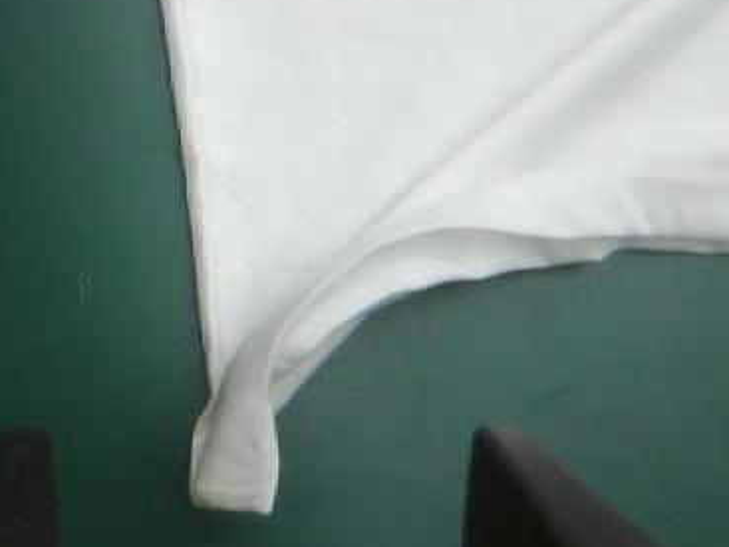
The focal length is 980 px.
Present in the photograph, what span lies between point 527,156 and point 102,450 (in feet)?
0.502

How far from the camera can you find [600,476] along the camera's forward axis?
0.295 m

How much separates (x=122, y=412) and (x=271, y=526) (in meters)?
0.052

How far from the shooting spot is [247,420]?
26.9 cm

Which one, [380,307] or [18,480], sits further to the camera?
[380,307]

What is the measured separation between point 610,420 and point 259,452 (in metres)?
0.105

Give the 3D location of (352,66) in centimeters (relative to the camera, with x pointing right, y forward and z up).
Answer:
(-0.4, 29.7, 6.3)

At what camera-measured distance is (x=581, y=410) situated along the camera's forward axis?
297 millimetres

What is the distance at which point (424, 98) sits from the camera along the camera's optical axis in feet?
0.991

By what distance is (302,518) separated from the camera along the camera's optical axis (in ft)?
0.902

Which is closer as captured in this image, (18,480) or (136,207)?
(18,480)

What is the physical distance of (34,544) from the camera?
0.106 meters

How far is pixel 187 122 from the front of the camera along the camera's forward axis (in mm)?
282

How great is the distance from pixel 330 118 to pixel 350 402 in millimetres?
84

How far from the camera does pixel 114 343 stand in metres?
0.272

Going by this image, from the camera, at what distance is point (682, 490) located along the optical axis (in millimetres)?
299

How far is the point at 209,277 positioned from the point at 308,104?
60mm

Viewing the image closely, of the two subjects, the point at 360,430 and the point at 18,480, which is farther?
the point at 360,430

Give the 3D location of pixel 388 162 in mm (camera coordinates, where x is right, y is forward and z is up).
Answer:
(7, 297, 34)

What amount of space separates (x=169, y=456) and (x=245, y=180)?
82mm

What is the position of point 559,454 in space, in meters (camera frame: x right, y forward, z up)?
(0.055, 0.294, -0.052)
